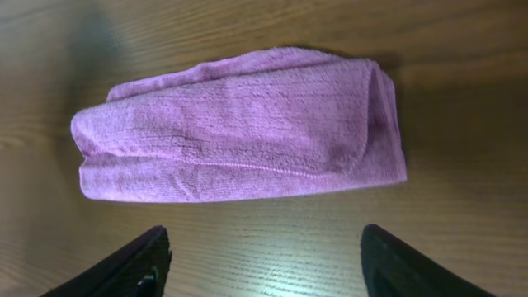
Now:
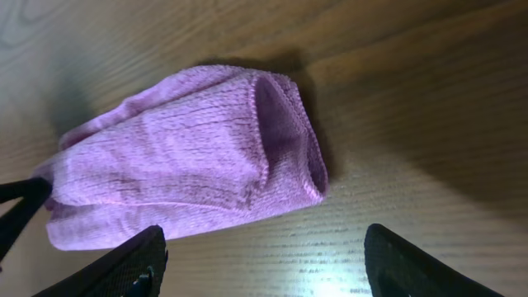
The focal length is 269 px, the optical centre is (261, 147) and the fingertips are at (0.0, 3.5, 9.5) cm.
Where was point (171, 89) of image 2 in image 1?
[258, 62]
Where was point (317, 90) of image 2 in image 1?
[404, 89]
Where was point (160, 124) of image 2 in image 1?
[250, 90]
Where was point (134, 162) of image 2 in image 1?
[203, 123]
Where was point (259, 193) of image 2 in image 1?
[356, 162]
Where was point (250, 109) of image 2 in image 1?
[363, 88]
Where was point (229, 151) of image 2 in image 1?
[327, 123]
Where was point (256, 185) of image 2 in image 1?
[353, 154]
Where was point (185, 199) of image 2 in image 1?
[259, 162]
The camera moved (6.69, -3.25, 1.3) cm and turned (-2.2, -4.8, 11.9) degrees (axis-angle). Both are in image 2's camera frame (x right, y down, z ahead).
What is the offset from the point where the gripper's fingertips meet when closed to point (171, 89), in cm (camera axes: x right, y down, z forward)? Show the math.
In image 1: (258, 62)
Lens distortion: small
Corrected for the turn = (258, 62) rotated by (2.2, 4.8, -11.9) degrees = (262, 51)
Parallax in x = 262 - 171 = 91 px
Pixels from centre = 262 - 261 = 1 px
Depth = (focal length × move right - pixels from centre × move ahead) / parallax = (269 × 6.69 - 1 × 1.3) / 91 = (1799.61 - 1.3) / 91 = 1798.31 / 91 = 19.8 cm
Right of the camera = (x - centre x) × depth / focal length = (171 - 261) × 19.8 / 269 = -6.6 cm
Down from the camera = (y - centre y) × depth / focal length = (89 - 147) × 19.8 / 269 = -4.3 cm
Offset = (right, down, depth) - fingertips = (-6.6, -4.3, 19.8) - (0.0, 3.5, 9.5) = (-6.6, -7.8, 10.3) cm
Between the fingers? no
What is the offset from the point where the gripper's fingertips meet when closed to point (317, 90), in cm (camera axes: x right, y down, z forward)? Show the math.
In image 1: (404, 89)
Lens distortion: small
Corrected for the turn = (404, 89) rotated by (2.2, 4.8, -11.9) degrees = (419, 43)
Parallax in x = 419 - 317 = 102 px
Pixels from centre = 419 - 261 = 158 px
Depth = (focal length × move right - pixels from centre × move ahead) / parallax = (269 × 6.69 - 158 × 1.3) / 102 = (1799.61 - 205.4) / 102 = 1594.21 / 102 = 15.6 cm
Right of the camera = (x - centre x) × depth / focal length = (317 - 261) × 15.6 / 269 = 3.2 cm
Down from the camera = (y - centre y) × depth / focal length = (90 - 147) × 15.6 / 269 = -3.3 cm
Offset = (right, down, depth) - fingertips = (3.2, -3.3, 15.6) - (0.0, 3.5, 9.5) = (3.2, -6.8, 6.1) cm
Between the fingers? no
